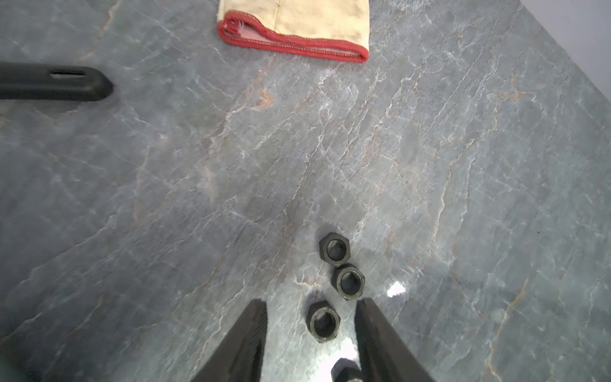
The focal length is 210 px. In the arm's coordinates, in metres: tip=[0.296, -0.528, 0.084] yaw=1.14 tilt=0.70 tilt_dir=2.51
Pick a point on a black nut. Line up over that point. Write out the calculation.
Black nut: pixel (334, 244)
Going straight down, the gripper lands at: (293, 281)
Gap right in the image: about 0.031 m
Gap up in the image: about 0.025 m
Image right, in the arm's axes = (cos(yaw), sin(yaw)) = (cos(1.14), sin(1.14)) = (0.418, 0.909)
Image up, in the arm's axes = (-sin(yaw), cos(yaw)) = (-0.909, 0.418)
Move = gap right * image right + gap up * image up = 0.031 * (0.418, 0.909) + 0.025 * (-0.909, 0.418) = (-0.010, 0.039) m
Target = tip + move = (0.296, -0.528) + (-0.010, 0.039) = (0.286, -0.489) m
Distance to move = sqrt((-0.010)^2 + 0.039^2) = 0.040 m
Already lined up (within 0.02 m)? 0.040 >= 0.02, so no
